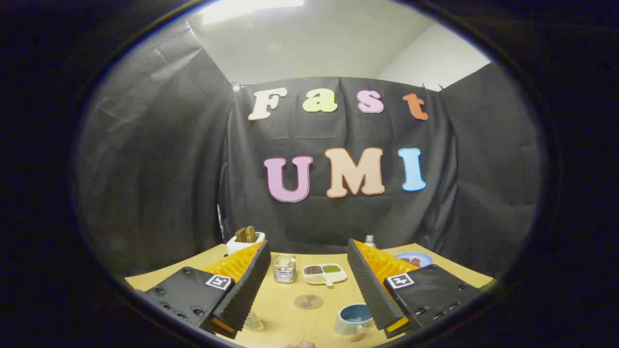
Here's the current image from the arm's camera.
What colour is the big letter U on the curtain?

Pink

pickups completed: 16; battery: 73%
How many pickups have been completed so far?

So far, 16 pickups have been completed.

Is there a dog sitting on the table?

No, there isn't.

Depth-wise, which is further back, point <391, 210> or the bottle at <370, 240>?

point <391, 210>

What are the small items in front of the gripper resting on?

They are on a light wooden-looking tabletop.

